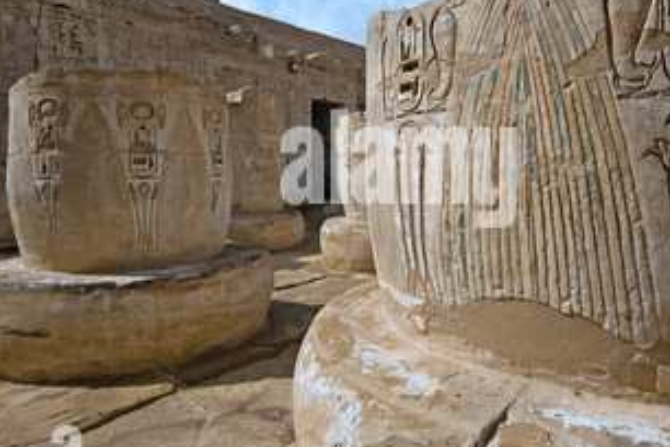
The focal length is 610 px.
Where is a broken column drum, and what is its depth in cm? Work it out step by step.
Position in the image: (114, 233)
Edges: (71, 380), (158, 71)
Size in the image = sqrt((158 - 71)^2 + (380 - 71)^2) = 321 px
Physical size ≈ 223.4 cm
Depth = focal length * physical size / size in the image = 610 * 223.4 / 321 = 424.5 cm
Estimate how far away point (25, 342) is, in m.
3.830
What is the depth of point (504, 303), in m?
2.555
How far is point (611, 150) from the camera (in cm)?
233.3
